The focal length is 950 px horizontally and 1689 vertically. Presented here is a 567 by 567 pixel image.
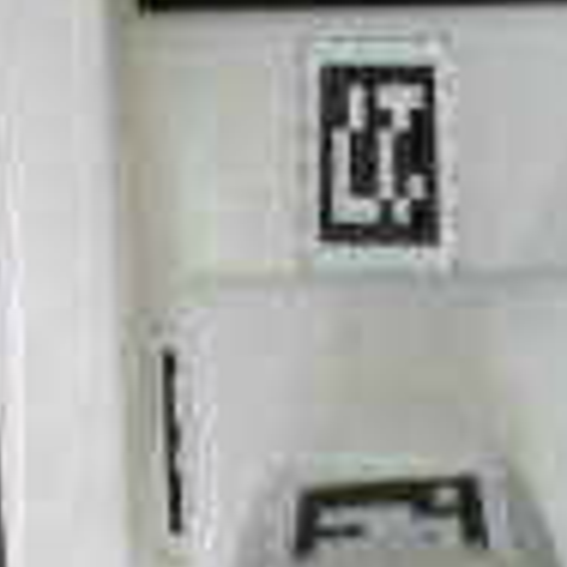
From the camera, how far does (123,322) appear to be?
15.7cm

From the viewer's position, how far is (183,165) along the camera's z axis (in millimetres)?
166

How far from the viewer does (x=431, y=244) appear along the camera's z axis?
15.8 cm

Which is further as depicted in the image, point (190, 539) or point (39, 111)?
point (39, 111)

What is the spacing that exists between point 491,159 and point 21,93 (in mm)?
77

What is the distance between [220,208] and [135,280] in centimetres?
1.6

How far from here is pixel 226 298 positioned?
11.8 cm

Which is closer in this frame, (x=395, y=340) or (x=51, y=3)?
(x=395, y=340)

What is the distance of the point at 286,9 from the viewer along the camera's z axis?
176 mm

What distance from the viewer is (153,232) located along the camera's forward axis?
0.167 m

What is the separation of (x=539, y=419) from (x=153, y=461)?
8.1 cm

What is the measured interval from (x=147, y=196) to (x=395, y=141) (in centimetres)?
4.3

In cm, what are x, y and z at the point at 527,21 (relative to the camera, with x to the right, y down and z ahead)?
(4.3, -2.6, 16.6)

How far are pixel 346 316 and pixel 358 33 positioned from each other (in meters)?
0.056

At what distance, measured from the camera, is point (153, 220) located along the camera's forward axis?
0.548ft

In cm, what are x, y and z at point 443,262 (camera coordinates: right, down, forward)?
(2.7, -0.2, 15.8)

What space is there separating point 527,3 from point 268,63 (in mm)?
49

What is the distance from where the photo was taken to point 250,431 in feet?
0.392

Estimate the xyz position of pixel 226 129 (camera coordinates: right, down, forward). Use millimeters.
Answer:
(-10, -15, 165)

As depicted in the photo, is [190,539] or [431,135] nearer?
[190,539]

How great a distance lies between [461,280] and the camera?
11.9 centimetres
